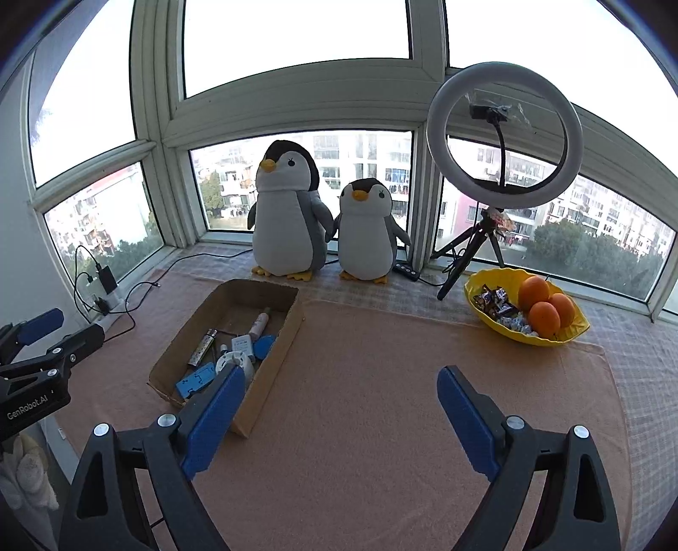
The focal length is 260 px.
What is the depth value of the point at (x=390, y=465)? 275 mm.
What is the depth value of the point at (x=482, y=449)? 65 mm.
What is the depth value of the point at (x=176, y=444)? 60 mm.
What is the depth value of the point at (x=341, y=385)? 376 mm.
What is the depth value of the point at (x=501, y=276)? 509 mm.
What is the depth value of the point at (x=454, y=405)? 91 mm.
